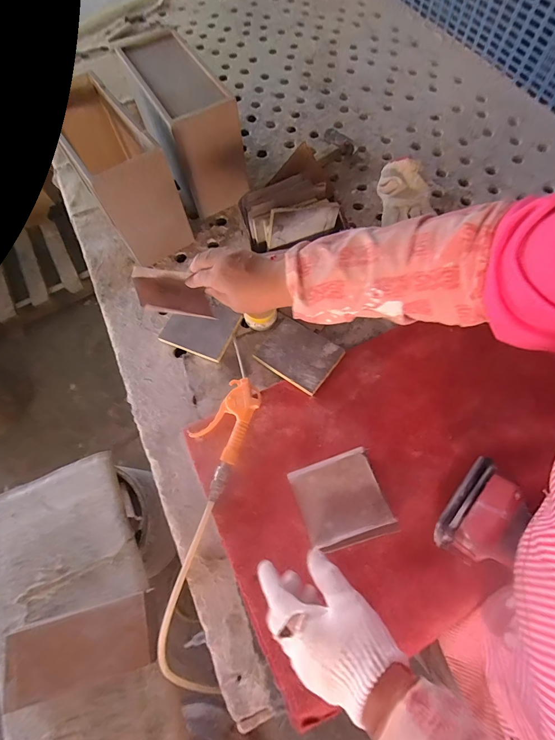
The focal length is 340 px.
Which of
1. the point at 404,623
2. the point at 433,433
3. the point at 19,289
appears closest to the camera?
the point at 404,623

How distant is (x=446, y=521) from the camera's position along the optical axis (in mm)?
401

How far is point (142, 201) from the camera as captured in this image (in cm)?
54.8

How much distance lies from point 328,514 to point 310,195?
513mm

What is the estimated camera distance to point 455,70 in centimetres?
85.8

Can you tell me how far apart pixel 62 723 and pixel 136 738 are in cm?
15.4

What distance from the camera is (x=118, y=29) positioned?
985 mm

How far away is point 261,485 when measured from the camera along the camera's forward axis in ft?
1.653

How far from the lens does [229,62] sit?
0.926 m

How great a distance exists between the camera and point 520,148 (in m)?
0.746

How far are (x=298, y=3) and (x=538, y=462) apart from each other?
139.2 cm

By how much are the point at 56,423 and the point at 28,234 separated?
868mm

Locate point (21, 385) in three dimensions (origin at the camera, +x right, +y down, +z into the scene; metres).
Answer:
(-1.089, 0.063, 1.415)

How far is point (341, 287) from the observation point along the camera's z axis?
1.209 feet

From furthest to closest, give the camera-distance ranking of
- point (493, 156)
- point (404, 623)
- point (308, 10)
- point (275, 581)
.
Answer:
point (308, 10) → point (493, 156) → point (404, 623) → point (275, 581)

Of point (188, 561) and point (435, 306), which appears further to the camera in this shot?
point (188, 561)

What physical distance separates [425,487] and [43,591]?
2.775ft

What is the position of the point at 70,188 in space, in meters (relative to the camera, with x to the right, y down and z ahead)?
(-0.476, -0.416, 0.758)

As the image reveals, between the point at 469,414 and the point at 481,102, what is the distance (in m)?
0.789

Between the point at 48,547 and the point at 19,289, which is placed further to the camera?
the point at 19,289

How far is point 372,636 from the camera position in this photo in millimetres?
309

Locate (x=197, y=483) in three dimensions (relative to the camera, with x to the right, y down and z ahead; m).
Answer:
(-0.123, 0.174, 0.516)

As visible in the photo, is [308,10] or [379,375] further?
[308,10]
